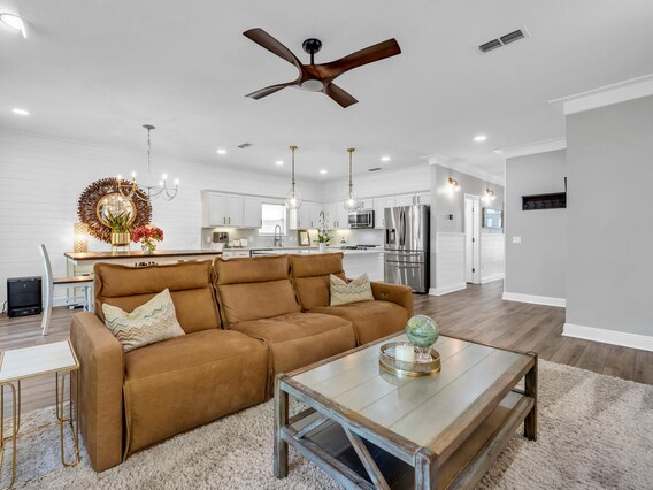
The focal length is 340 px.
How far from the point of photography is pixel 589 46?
291 cm

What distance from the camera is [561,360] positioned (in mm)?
3277

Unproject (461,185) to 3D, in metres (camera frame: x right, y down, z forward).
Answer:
(3.02, -1.33, 7.69)

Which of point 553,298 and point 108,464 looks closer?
point 108,464

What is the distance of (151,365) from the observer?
5.96 feet

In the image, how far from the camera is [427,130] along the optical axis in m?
5.05

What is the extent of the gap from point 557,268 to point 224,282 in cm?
554

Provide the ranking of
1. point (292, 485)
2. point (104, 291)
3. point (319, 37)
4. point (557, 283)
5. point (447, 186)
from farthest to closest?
point (447, 186) → point (557, 283) → point (319, 37) → point (104, 291) → point (292, 485)

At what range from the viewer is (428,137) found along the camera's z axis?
17.7 ft

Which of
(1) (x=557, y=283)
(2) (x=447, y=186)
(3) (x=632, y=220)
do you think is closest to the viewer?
(3) (x=632, y=220)

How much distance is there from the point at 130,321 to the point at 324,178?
739cm

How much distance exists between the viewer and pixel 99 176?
563cm

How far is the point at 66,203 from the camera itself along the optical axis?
5.33m

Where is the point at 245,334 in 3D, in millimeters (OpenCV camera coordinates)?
(-606, 661, 2468)

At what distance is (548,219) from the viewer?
586 cm

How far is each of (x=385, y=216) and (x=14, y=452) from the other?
6.80 meters

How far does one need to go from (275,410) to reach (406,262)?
5842 mm

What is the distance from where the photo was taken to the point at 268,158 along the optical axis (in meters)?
6.59

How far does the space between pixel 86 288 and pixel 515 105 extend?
5.69m

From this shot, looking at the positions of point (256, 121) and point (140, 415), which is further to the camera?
point (256, 121)

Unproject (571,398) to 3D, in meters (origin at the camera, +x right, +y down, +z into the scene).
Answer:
(1.75, 1.10, 2.49)

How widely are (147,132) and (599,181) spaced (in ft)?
19.5
